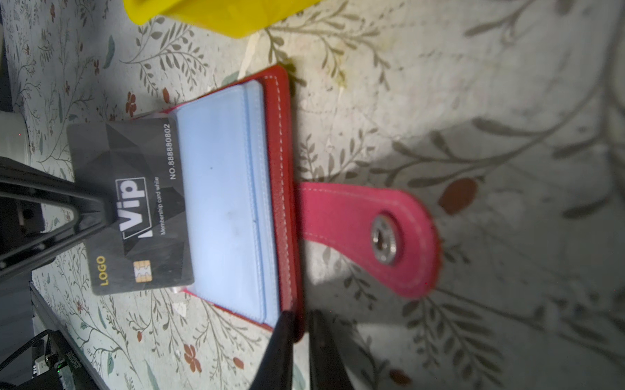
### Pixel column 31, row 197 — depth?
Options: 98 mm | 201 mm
98 mm

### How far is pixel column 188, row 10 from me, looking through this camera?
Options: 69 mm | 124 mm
69 mm

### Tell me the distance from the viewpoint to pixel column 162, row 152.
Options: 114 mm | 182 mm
114 mm

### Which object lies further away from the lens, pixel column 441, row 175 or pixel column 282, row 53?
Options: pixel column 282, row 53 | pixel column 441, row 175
pixel column 282, row 53

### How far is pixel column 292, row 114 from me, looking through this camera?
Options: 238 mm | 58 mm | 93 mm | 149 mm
93 mm

